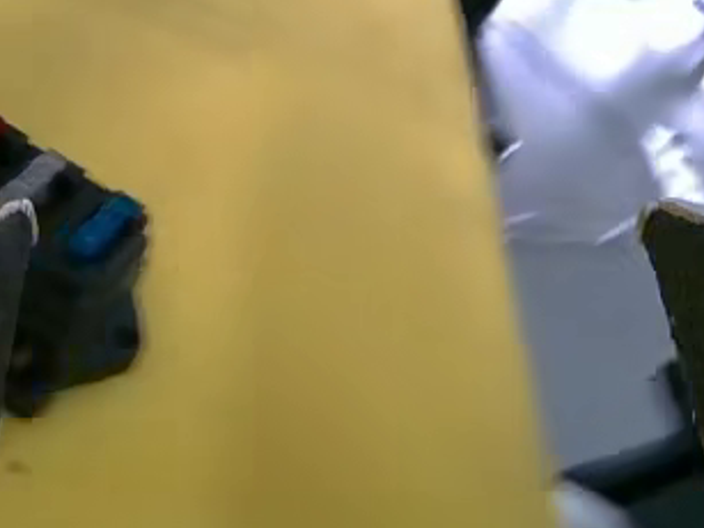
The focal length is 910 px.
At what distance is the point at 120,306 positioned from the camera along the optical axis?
207mm

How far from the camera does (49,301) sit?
18.0 centimetres

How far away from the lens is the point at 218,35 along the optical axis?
0.33 meters

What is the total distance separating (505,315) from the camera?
0.990ft

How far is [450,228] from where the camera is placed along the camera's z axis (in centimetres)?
31.9

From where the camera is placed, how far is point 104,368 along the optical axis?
0.20 meters

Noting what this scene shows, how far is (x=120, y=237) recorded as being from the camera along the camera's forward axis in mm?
193
